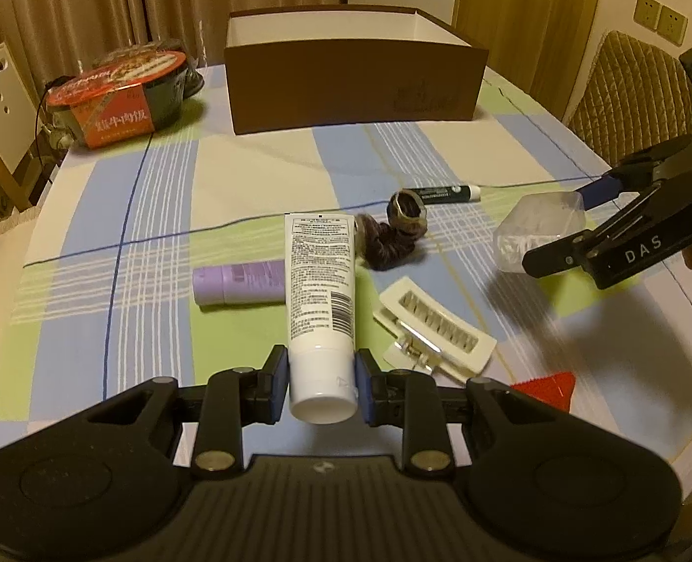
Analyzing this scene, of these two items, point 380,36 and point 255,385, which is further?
point 380,36

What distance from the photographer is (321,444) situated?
21.3 centimetres

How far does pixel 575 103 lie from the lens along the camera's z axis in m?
0.86

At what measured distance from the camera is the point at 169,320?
260mm

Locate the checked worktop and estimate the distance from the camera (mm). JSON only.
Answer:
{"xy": [143, 208], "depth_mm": 336}

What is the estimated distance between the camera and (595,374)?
0.25 meters

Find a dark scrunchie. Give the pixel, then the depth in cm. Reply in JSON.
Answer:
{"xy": [393, 237], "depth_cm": 29.1}

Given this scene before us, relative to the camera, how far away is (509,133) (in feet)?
1.56

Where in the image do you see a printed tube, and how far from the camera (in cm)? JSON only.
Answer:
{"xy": [320, 297], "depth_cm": 16.6}

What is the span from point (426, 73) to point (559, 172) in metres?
0.22

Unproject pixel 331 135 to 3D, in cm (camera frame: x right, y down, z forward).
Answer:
(-1.6, -18.1, 43.3)

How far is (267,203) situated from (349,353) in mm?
237

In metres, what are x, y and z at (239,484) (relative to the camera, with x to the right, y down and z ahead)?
(-0.018, 0.035, 0.055)

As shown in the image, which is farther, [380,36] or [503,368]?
[380,36]

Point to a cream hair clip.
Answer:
(435, 331)

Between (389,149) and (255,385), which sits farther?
(389,149)

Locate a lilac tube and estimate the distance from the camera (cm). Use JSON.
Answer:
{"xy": [240, 282], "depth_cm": 25.9}

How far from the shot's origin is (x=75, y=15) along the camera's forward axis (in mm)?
833

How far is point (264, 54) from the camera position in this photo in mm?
347

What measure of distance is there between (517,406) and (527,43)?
102.1cm

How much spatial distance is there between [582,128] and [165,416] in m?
1.16

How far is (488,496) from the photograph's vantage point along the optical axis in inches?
1.99
